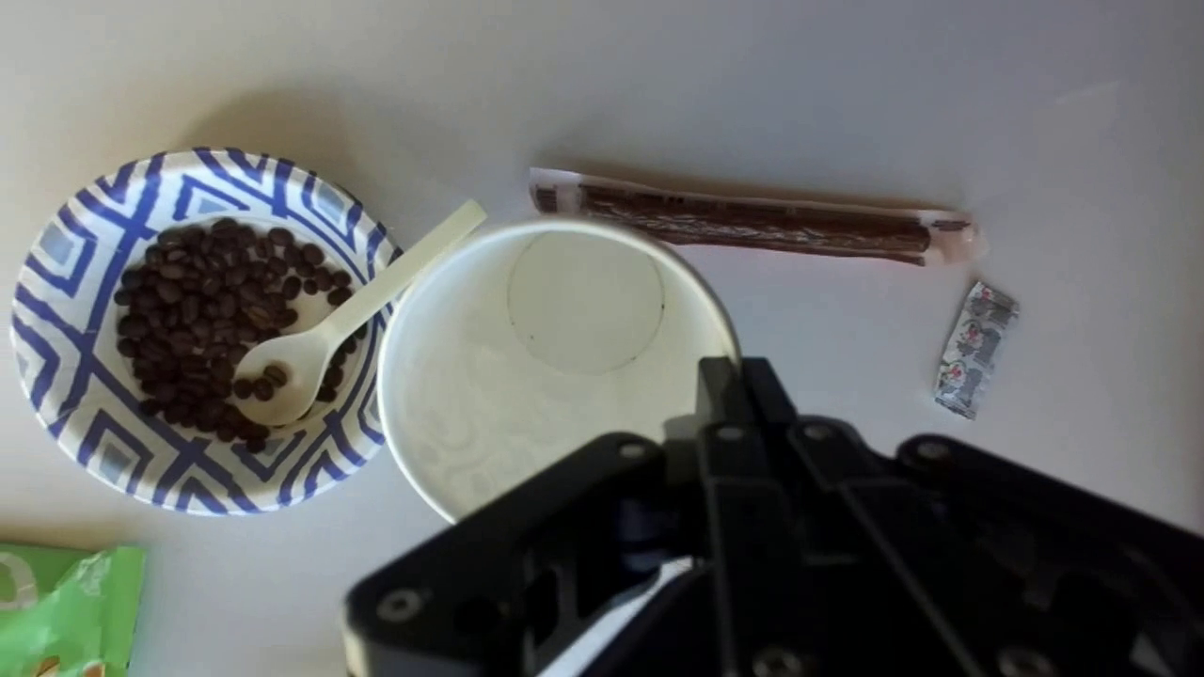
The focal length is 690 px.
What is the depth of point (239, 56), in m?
0.30
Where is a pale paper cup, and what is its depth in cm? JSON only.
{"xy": [584, 301], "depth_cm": 22.8}
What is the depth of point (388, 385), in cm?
18.6
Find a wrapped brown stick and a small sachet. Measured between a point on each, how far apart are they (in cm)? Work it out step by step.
Wrapped brown stick: at (752, 225), depth ≈ 35.5 cm
Small sachet: at (975, 351), depth ≈ 39.8 cm
Gap in the image plane ≈ 15.3 cm
Depth gap = 39.8 - 35.5 = 4.3 cm
Distance = sqrt(gap in the image plane^2 + depth gap^2) = sqrt(15.3^2 + 4.3^2) = 15.9 cm
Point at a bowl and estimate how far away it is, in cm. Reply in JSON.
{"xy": [57, 254], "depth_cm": 26.5}
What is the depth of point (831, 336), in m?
0.38
